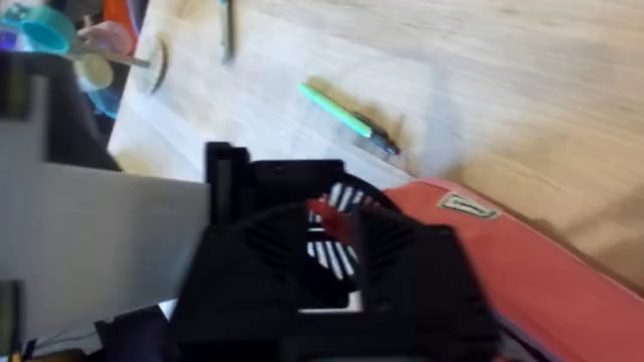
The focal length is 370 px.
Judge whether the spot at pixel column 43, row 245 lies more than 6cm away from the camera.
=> yes
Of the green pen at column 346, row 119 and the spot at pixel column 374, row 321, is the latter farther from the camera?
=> no
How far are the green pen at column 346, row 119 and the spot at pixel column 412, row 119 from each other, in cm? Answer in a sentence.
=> My estimate is 6.5cm.
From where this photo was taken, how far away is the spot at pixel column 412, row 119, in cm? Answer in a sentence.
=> That's 32.4cm.
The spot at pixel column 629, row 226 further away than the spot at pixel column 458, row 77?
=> no
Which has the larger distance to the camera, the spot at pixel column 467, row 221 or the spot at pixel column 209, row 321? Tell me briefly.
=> The spot at pixel column 467, row 221, by depth.
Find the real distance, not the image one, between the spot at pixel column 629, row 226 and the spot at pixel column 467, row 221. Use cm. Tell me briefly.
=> ~9.7cm
